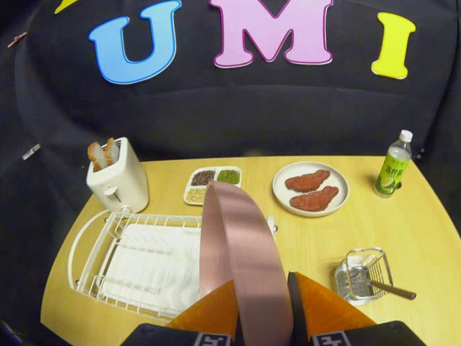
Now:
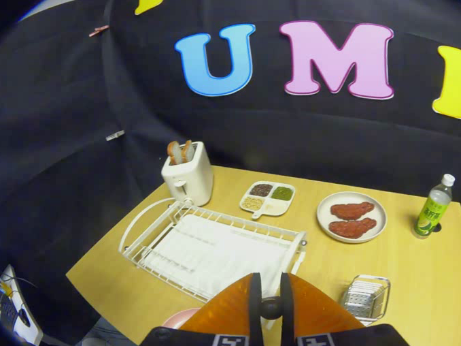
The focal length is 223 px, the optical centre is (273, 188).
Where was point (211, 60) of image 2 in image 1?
[129, 44]
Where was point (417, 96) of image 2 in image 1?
[356, 59]
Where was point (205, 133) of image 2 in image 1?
[128, 126]
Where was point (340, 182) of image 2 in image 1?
[286, 153]
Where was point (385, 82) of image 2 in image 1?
[324, 47]
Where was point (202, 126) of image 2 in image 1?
[123, 119]
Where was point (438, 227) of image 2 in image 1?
[399, 183]
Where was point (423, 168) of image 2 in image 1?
[365, 128]
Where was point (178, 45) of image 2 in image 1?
[92, 35]
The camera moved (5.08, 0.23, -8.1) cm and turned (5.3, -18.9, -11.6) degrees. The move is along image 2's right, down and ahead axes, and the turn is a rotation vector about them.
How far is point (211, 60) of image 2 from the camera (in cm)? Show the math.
Match in image 1: (129, 44)
Lens distortion: too large to triangulate
Depth by eye ≈ 62.8 cm
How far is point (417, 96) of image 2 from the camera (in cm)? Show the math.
Match in image 1: (356, 59)
Lens distortion: too large to triangulate
Depth by eye ≈ 53.4 cm
